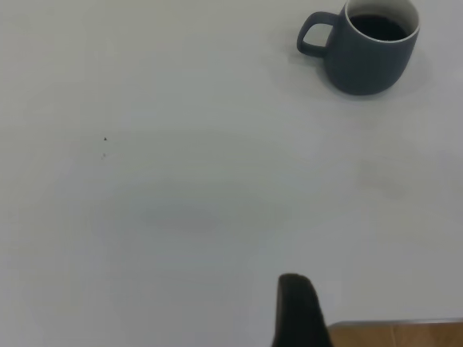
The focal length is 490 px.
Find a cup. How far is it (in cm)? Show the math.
Location: (366, 53)
Endpoints: (297, 47), (413, 47)
Size in the image = 413 − 297 = 116 px
Actual size ≈ 13.3 cm
Depth = focal length × actual size / size in the image = 490 × 13.3 / 116 = 56.2 cm
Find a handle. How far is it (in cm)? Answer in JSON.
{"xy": [318, 17], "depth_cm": 56.2}
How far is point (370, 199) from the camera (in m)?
0.522
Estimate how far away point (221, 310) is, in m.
0.472
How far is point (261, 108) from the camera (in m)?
0.569
